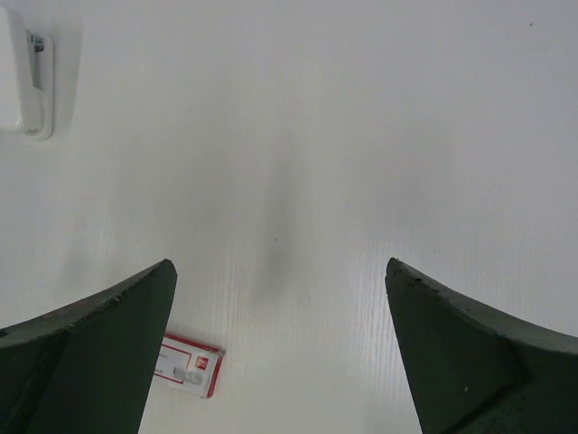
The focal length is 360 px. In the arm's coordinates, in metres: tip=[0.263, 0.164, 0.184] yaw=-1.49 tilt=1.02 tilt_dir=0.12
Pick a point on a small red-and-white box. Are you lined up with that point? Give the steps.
Small red-and-white box: at (187, 363)
Where the gripper would land if lowered vertically: (293, 269)
Gap right in the image: about -0.093 m
Gap up in the image: about -0.082 m
Image right, in the arm's axes = (cos(yaw), sin(yaw)) = (cos(-1.49), sin(-1.49)) = (0.081, -0.997)
Image up, in the arm's axes = (-sin(yaw), cos(yaw)) = (0.997, 0.081)
Move = gap right * image right + gap up * image up = -0.093 * (0.081, -0.997) + (-0.082) * (0.997, 0.081) = (-0.089, 0.086) m
Target = tip + move = (0.263, 0.164) + (-0.089, 0.086) = (0.174, 0.250) m
Distance to move = sqrt((-0.089)^2 + 0.086^2) = 0.124 m
Lined up (within 0.02 m)? 0.124 >= 0.02, so no
